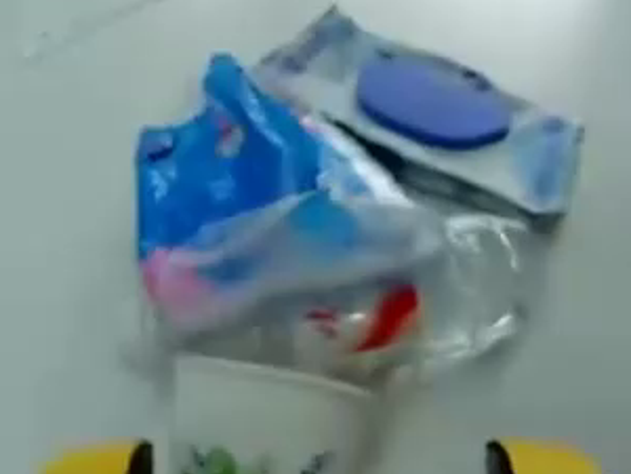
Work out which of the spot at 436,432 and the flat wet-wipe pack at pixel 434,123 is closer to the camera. the spot at 436,432
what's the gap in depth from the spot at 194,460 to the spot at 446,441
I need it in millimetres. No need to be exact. 61 mm
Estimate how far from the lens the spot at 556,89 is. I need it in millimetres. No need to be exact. 333 mm
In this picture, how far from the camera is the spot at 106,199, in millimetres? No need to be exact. 237 mm
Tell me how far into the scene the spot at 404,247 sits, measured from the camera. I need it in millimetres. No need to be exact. 151 mm
